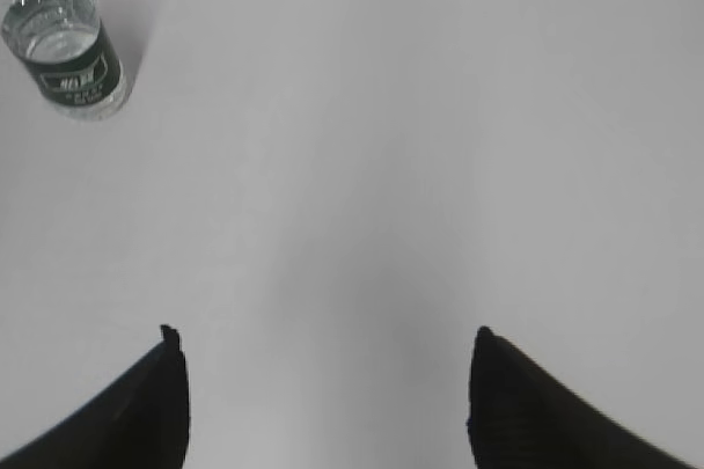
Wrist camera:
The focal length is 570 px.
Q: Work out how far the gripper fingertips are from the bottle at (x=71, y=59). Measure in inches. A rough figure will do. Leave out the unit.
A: 14
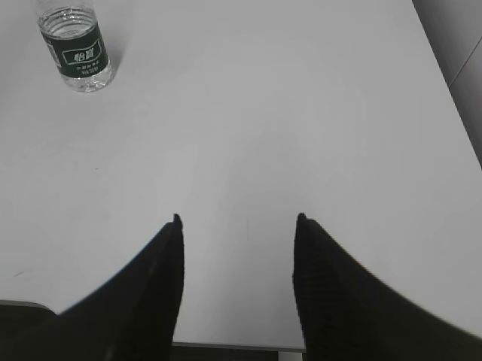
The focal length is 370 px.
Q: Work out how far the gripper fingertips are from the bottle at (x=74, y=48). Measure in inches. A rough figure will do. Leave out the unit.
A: 14
